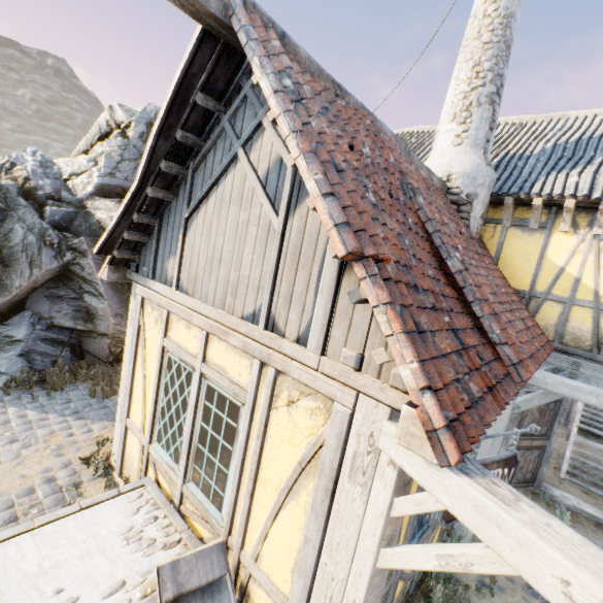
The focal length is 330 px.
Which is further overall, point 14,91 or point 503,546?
point 14,91

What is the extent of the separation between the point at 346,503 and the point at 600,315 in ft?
22.0

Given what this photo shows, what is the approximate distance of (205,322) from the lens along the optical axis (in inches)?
136

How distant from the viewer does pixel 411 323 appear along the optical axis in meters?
2.09

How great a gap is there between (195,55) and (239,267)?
190 cm

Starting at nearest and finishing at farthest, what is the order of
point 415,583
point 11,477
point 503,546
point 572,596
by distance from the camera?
point 572,596 < point 503,546 < point 415,583 < point 11,477

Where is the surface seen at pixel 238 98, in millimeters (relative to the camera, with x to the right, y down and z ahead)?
(-605, -1962, 3221)

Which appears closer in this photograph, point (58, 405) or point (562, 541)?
point (562, 541)

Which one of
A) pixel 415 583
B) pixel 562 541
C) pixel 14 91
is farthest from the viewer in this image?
pixel 14 91

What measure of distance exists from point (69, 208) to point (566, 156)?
11.9m

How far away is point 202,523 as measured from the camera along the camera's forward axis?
3.45m

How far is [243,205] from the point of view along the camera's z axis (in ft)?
10.5

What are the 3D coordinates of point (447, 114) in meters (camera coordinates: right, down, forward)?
(3.16, -4.01, 7.10)

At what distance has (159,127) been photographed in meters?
3.36

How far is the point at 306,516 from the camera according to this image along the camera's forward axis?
2.56 metres

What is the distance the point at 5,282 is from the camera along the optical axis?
7.28 metres

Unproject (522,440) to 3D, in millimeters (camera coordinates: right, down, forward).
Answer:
(4270, 2694, 6286)

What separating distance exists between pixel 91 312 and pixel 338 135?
7.81 metres

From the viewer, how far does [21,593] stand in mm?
2671

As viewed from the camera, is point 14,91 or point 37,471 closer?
point 37,471

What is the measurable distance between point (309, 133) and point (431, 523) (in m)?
4.30

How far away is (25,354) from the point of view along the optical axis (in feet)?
24.1

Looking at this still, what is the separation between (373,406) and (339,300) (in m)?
0.78
